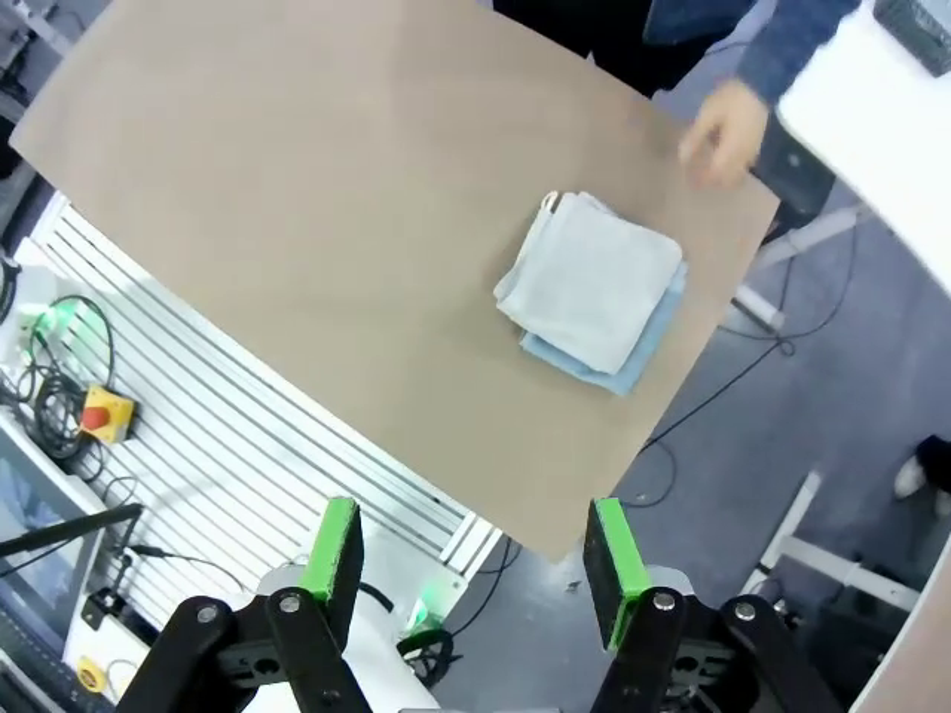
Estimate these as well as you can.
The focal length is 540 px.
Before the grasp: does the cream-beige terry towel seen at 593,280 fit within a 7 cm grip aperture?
No

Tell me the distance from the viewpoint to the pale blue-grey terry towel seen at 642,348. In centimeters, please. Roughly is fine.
Maybe 63 cm.

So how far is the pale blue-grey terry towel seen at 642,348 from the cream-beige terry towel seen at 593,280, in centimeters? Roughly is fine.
My estimate is 10 cm.

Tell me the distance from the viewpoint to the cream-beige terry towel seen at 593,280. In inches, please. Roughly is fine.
Roughly 25 in.

